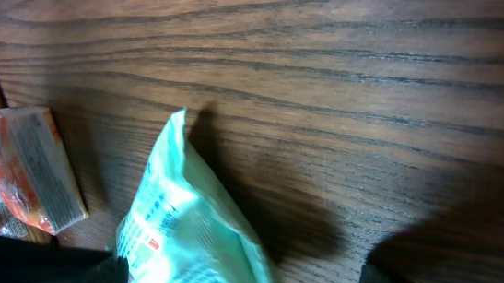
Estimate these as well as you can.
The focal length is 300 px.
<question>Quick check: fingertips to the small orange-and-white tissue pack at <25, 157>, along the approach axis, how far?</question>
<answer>8 centimeters</answer>
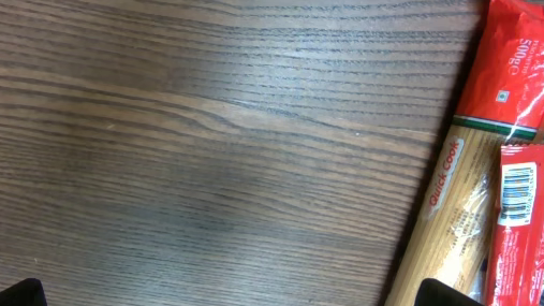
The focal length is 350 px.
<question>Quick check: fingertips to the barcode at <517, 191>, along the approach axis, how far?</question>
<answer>8 centimeters</answer>
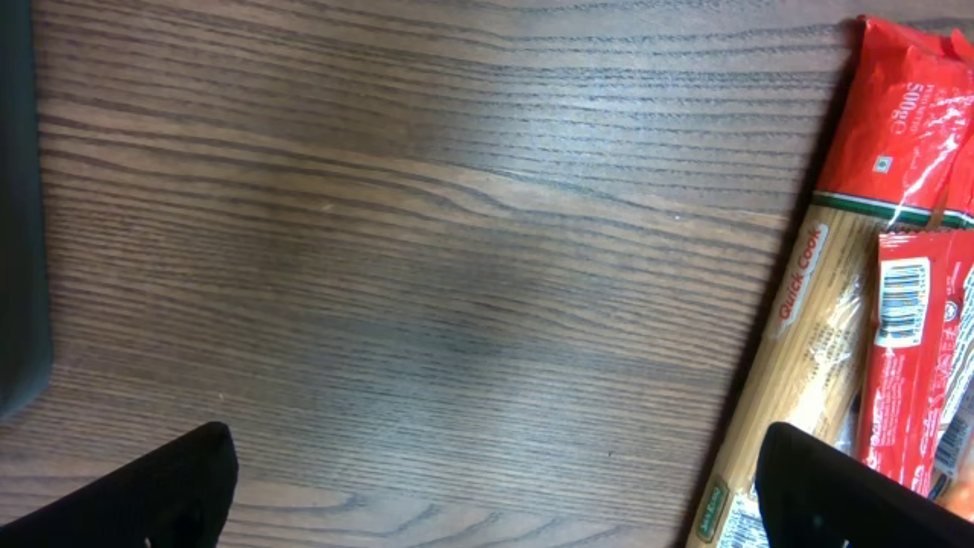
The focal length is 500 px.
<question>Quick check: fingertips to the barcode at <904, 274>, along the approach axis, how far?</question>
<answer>9 centimeters</answer>
